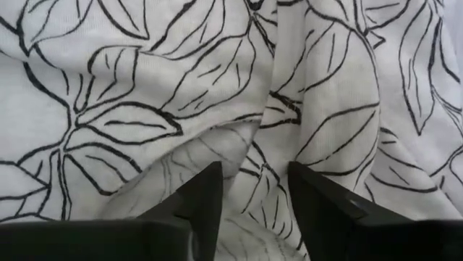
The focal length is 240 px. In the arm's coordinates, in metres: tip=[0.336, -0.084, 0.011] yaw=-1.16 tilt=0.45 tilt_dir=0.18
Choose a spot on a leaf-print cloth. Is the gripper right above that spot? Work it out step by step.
Leaf-print cloth: pixel (155, 88)
Spot straight below the gripper: (253, 173)
Error right in the picture: about -0.046 m
Error up in the picture: about 0.039 m
Picture right, in the arm's axes = (cos(yaw), sin(yaw)) = (cos(-1.16), sin(-1.16)) = (0.399, -0.917)
Picture up, in the arm's axes = (-sin(yaw), cos(yaw)) = (0.917, 0.399)
Move = error right * picture right + error up * picture up = -0.046 * (0.399, -0.917) + 0.039 * (0.917, 0.399) = (0.017, 0.058) m
Goal = tip + move = (0.336, -0.084) + (0.017, 0.058) = (0.353, -0.026) m
Distance to move = sqrt(0.017^2 + 0.058^2) = 0.060 m
Lined up (within 0.02 m)? 0.060 >= 0.02, so no
